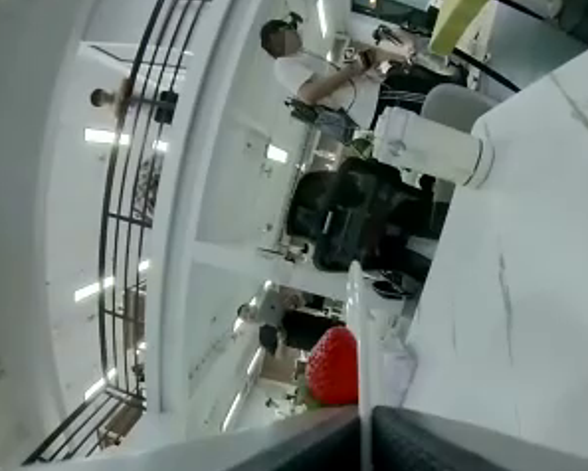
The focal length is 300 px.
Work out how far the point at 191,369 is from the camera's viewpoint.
Close to 3.98 m.
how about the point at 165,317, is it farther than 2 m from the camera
Yes.
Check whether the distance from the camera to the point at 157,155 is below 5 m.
Yes.
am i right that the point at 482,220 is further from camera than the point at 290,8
No.
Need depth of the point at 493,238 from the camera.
Somewhere near 0.34 m.
